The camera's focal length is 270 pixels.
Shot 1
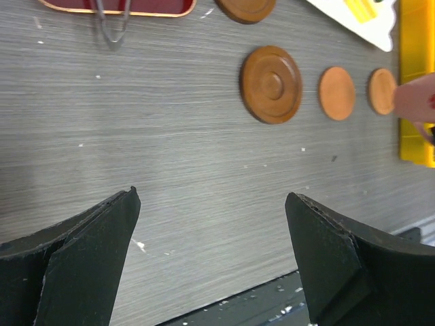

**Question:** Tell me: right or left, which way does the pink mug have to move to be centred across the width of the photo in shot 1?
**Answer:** left

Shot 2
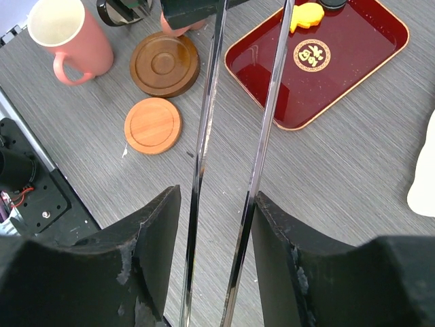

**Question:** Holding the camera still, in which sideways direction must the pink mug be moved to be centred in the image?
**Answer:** right

